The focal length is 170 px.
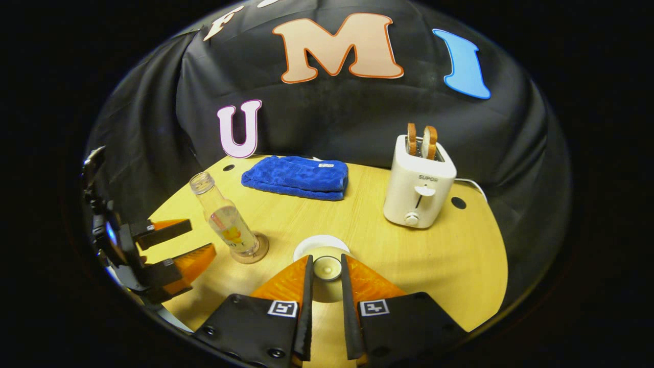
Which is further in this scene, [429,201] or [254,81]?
[254,81]

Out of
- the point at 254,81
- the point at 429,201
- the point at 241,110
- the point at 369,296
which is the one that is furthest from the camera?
the point at 241,110

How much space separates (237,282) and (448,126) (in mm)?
687

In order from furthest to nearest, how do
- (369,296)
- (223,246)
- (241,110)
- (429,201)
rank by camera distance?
(241,110) > (223,246) > (429,201) > (369,296)

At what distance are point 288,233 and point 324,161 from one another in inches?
12.97

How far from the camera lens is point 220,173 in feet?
2.002

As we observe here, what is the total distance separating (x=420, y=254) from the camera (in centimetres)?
27.2

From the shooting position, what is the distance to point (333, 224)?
1.203 feet

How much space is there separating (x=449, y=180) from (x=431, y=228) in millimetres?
156

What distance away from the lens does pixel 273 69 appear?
40.2cm

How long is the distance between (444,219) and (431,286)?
0.206 m

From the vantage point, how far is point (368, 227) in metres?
0.352

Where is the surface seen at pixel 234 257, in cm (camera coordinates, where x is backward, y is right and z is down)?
(-28.3, -20.1, 16.9)

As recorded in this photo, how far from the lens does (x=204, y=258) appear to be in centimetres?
14.2

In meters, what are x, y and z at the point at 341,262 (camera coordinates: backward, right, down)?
(-0.127, 0.011, 0.072)

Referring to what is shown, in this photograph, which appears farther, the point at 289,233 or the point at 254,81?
the point at 254,81

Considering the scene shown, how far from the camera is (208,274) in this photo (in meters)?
0.238

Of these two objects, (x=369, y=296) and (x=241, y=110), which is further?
(x=241, y=110)

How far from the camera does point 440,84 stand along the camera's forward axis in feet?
0.929

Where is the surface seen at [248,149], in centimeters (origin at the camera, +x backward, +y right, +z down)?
(-66.0, -36.1, -20.0)

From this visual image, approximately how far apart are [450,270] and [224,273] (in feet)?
1.523

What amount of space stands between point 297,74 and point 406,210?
54.6 centimetres

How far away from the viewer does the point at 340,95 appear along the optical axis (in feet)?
1.445
